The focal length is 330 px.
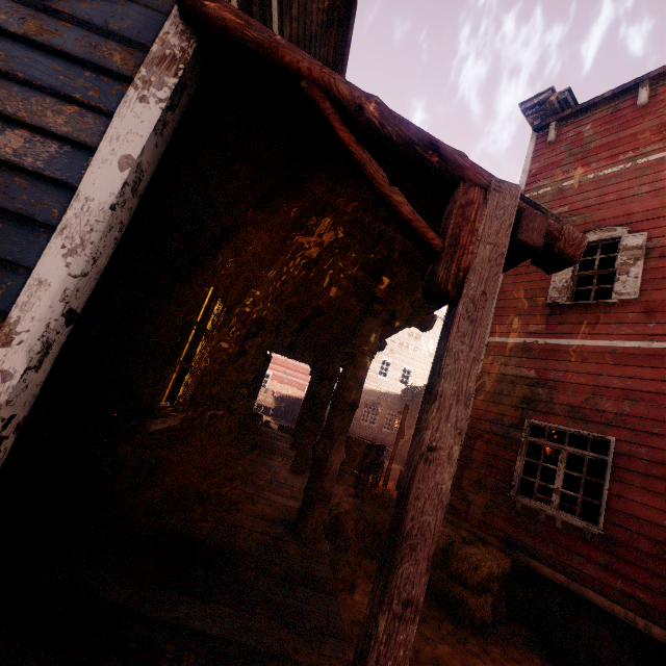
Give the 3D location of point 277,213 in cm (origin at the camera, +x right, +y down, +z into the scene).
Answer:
(-61, -131, 367)

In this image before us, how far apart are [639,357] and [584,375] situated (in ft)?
2.75

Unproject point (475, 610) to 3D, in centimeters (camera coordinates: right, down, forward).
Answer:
(210, 410, 492)

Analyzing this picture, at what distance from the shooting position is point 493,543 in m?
6.18

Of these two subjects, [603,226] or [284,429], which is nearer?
[603,226]

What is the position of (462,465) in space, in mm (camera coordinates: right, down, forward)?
(2828, 2896, 7270)

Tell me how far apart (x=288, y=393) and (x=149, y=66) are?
26.8 metres

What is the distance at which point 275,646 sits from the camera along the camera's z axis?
1869 mm

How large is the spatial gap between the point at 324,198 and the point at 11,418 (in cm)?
233

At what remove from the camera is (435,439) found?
4.58 feet

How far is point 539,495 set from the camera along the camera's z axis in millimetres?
7680

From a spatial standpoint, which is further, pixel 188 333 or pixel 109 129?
pixel 188 333

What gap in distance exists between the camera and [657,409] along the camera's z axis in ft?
17.2

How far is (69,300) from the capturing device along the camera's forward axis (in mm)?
1498

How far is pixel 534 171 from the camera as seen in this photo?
8.78m

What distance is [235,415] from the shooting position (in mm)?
8195

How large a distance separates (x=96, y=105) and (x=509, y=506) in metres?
7.83

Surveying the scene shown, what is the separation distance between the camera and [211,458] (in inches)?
205

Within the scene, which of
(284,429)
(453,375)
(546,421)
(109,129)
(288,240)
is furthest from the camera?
(284,429)

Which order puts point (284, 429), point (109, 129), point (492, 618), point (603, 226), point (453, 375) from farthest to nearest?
point (284, 429)
point (603, 226)
point (492, 618)
point (109, 129)
point (453, 375)

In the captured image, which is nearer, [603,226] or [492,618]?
[492,618]

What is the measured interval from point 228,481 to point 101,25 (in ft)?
14.4

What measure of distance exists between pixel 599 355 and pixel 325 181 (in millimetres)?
6239
